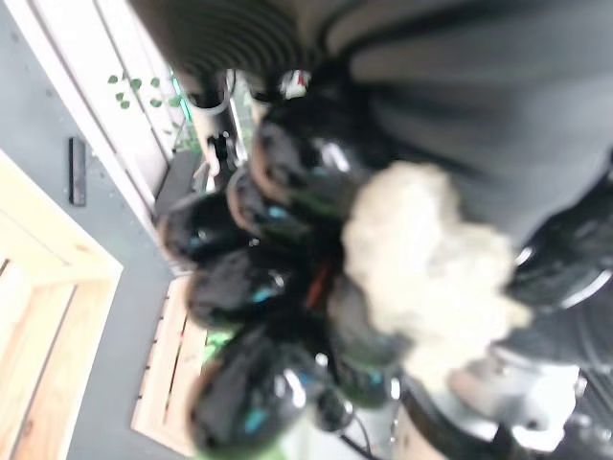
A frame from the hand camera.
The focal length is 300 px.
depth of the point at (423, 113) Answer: From where the picture was taken, the point at (423, 113) is about 6.0 centimetres away.
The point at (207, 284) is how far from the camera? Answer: The scene depth at the point at (207, 284) is 7.5 centimetres.
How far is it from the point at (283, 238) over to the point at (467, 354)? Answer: The distance from the point at (283, 238) to the point at (467, 354) is 5.1 centimetres.
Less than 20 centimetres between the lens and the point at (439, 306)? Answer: Yes
